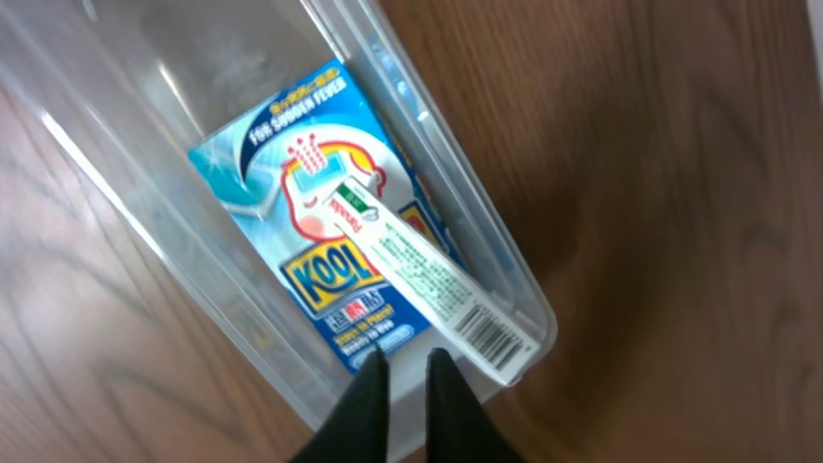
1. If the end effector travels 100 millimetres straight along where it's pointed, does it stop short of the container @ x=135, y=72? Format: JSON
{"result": true}
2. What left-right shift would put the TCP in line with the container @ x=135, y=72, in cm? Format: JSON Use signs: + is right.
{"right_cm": -16.1}
